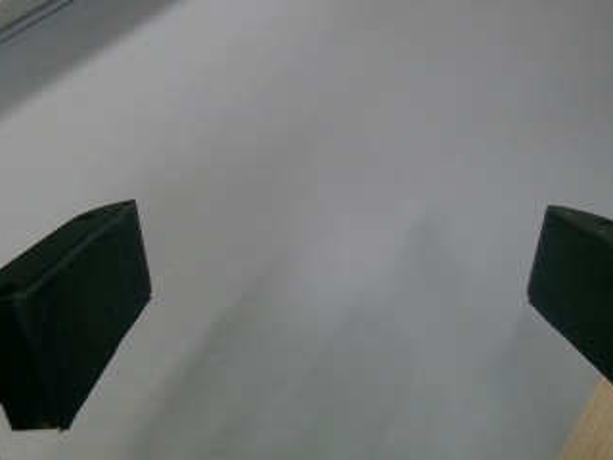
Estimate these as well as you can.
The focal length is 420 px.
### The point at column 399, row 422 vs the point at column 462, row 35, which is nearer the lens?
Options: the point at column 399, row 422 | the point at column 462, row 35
the point at column 399, row 422

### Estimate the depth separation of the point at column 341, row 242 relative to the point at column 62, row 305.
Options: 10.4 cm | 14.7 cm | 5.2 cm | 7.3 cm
7.3 cm

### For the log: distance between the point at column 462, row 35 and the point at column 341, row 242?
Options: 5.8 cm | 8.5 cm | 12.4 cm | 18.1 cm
12.4 cm

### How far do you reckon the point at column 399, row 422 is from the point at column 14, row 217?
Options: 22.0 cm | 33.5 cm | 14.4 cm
14.4 cm

